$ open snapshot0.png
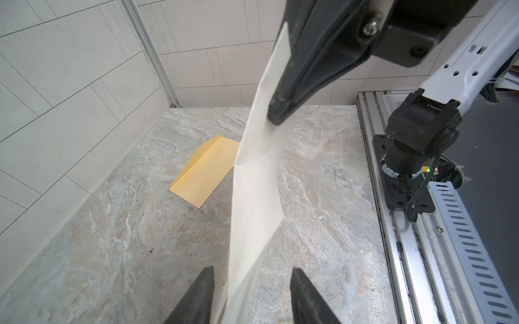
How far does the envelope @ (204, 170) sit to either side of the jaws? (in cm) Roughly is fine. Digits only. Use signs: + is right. -12
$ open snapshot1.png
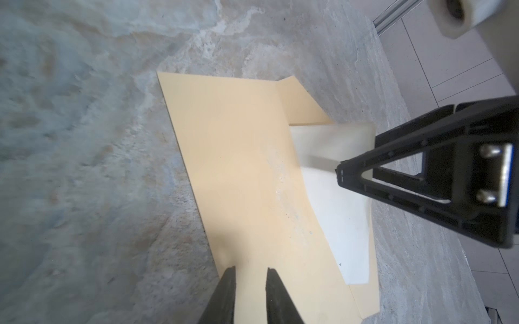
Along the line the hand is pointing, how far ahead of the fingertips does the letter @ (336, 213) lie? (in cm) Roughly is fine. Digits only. 7
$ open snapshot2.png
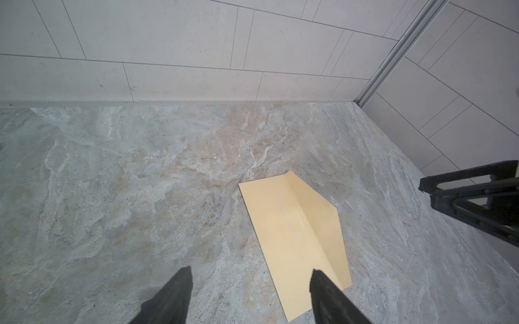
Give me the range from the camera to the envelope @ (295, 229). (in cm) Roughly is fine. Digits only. 33
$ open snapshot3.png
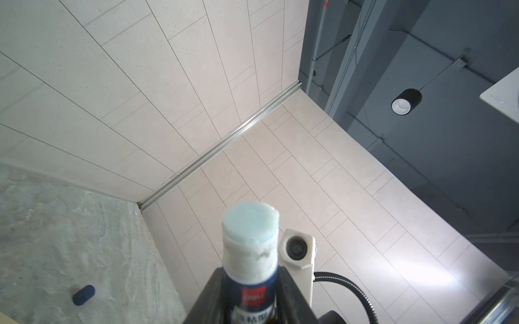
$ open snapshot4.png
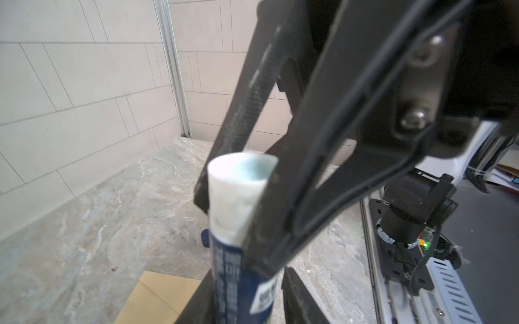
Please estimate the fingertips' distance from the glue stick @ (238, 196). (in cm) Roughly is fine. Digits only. 6
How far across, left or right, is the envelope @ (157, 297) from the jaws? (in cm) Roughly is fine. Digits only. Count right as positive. -15
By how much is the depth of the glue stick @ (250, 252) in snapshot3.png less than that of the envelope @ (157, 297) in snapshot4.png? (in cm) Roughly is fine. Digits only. 22
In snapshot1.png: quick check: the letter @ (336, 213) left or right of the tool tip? right
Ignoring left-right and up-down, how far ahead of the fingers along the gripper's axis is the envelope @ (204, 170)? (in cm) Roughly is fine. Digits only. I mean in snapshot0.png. 39
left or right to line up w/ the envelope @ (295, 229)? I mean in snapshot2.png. right
